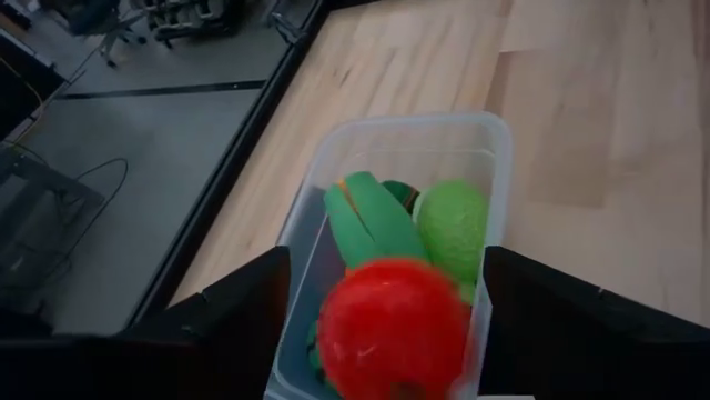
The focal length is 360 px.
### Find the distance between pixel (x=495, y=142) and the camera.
approximately 19.5 cm

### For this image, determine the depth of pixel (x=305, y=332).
approximately 21.0 cm

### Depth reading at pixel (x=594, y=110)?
approximately 26.6 cm

